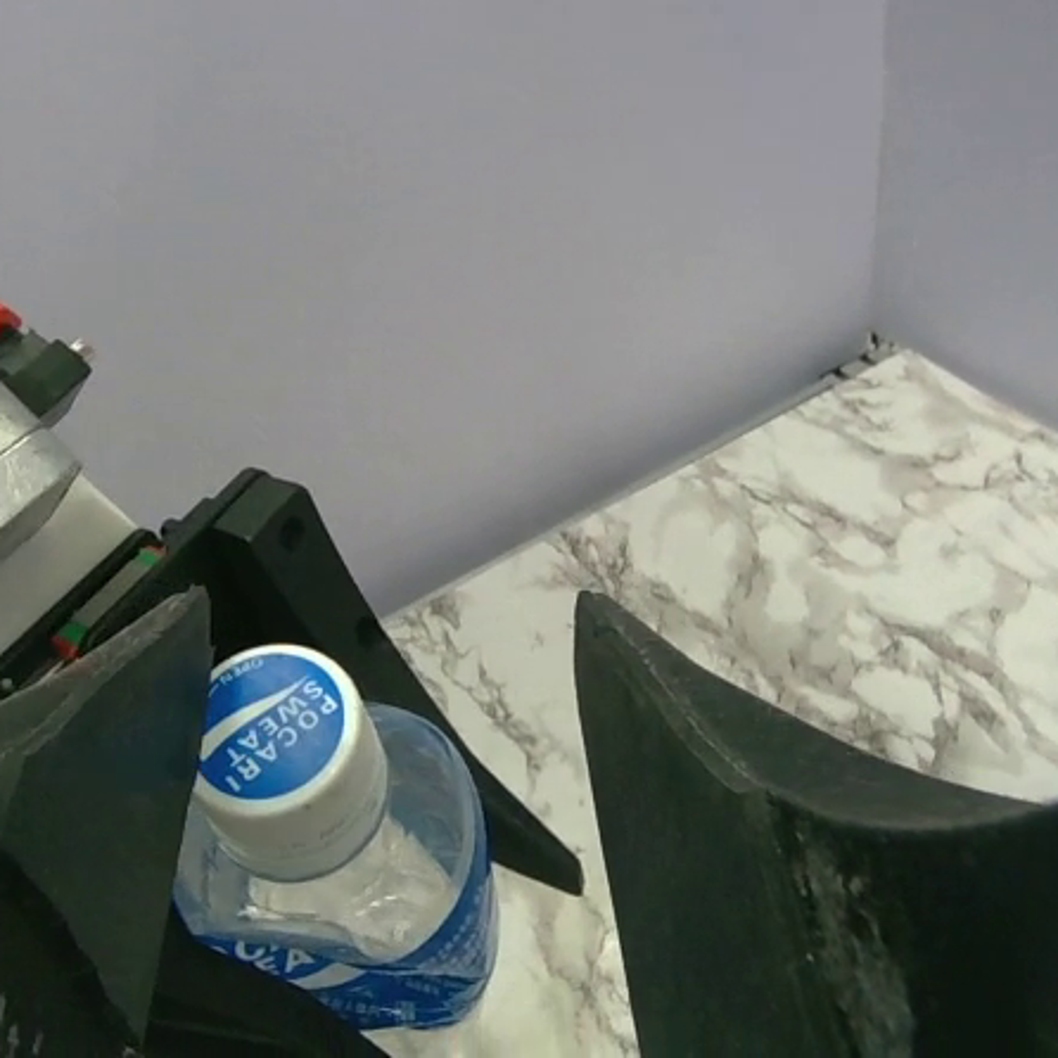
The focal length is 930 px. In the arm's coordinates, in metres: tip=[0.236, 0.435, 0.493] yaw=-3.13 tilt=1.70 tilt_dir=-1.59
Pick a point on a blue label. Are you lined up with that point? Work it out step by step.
Blue label: at (273, 750)
Going straight down, the gripper lands at: (471, 805)
Offset right in the picture ~ -0.021 m
Offset up in the picture ~ -0.017 m (as if seen from straight overhead; perspective puts the point's pixel above the landing spot)
Picture right, in the arm's axes = (cos(yaw), sin(yaw)) = (cos(-3.13), sin(-3.13)) = (-1.000, -0.012)
Picture up, in the arm's axes = (-sin(yaw), cos(yaw)) = (0.012, -1.000)
Move = offset right * picture right + offset up * picture up = -0.021 * (-1.000, -0.012) + (-0.017) * (0.012, -1.000) = (0.021, 0.017) m
New position = tip + move = (0.236, 0.435) + (0.021, 0.017) = (0.257, 0.452) m
Distance to move = sqrt(0.021**2 + 0.017**2) = 0.027 m
Lined up (within 0.02 m)? 0.027 >= 0.02, so no
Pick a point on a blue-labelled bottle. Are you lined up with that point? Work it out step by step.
Blue-labelled bottle: at (333, 869)
Going straight down, the gripper lands at: (471, 805)
Offset right in the picture ~ -0.021 m
Offset up in the picture ~ -0.021 m
Picture right, in the arm's axes = (cos(yaw), sin(yaw)) = (cos(-3.13), sin(-3.13)) = (-1.000, -0.012)
Picture up, in the arm's axes = (-sin(yaw), cos(yaw)) = (0.012, -1.000)
Move = offset right * picture right + offset up * picture up = -0.021 * (-1.000, -0.012) + (-0.021) * (0.012, -1.000) = (0.021, 0.021) m
New position = tip + move = (0.236, 0.435) + (0.021, 0.021) = (0.257, 0.456) m
Distance to move = sqrt(0.021**2 + 0.021**2) = 0.030 m
Lined up (within 0.02 m)? 0.030 >= 0.02, so no
